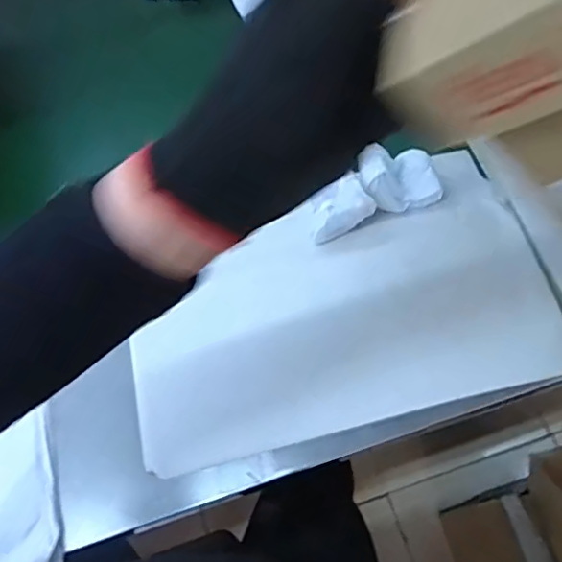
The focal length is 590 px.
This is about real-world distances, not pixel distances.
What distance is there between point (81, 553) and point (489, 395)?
45.4cm

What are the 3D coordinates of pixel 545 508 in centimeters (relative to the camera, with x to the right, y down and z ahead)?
(34.7, 29.9, 77.2)

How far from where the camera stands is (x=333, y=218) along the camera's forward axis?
27.07 inches

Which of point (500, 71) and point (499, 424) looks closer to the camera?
point (500, 71)

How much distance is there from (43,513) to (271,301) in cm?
32.7

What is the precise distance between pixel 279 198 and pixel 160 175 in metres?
0.05

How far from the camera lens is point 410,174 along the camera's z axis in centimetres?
74.1

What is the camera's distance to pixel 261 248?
0.70 m

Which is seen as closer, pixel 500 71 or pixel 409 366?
pixel 500 71

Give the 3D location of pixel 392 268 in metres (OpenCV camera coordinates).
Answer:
(0.132, -0.015, 0.693)

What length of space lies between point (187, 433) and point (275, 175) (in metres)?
0.46

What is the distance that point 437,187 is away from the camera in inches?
28.30

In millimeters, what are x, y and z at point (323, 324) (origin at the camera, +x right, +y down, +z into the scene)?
(50, 51, 688)

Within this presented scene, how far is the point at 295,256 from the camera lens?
0.70m

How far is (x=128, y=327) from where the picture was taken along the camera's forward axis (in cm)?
28.0

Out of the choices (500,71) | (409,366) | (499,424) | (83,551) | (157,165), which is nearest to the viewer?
(500,71)

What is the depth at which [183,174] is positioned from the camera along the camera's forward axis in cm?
21.8

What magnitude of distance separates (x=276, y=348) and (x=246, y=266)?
0.10 meters

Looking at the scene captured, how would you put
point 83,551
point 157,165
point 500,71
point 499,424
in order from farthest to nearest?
point 499,424 > point 83,551 > point 157,165 > point 500,71

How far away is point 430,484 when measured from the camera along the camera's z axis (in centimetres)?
127.6

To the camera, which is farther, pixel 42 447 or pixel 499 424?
pixel 499 424

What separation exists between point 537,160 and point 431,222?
505 millimetres

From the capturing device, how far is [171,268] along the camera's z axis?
0.24 metres
